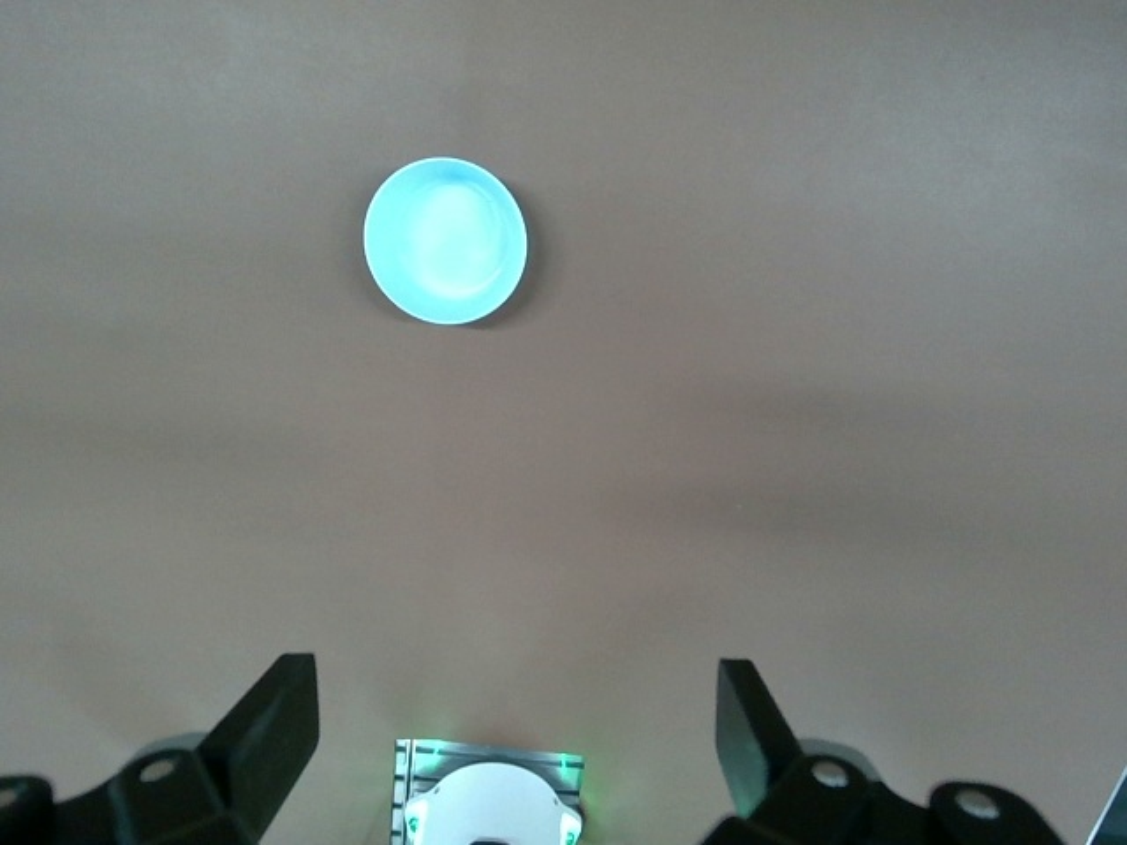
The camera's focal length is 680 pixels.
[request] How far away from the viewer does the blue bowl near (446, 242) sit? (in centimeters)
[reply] about 54.0 centimeters
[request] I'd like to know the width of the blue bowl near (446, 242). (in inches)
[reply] about 4.8 inches
